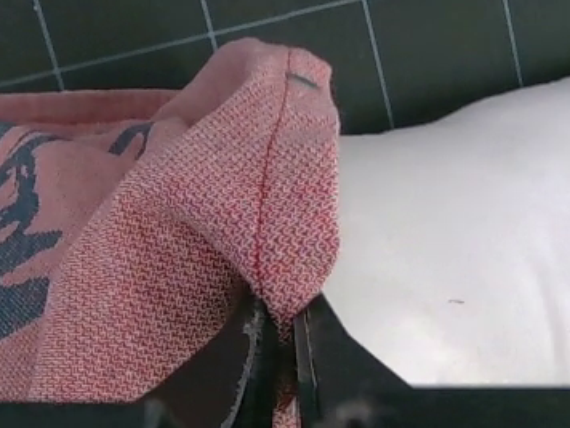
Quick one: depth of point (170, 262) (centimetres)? The camera is 14.1 cm from point (170, 262).
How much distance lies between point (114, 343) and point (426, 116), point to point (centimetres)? Roughly 35.9 cm.
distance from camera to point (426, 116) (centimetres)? 45.7 cm or so.
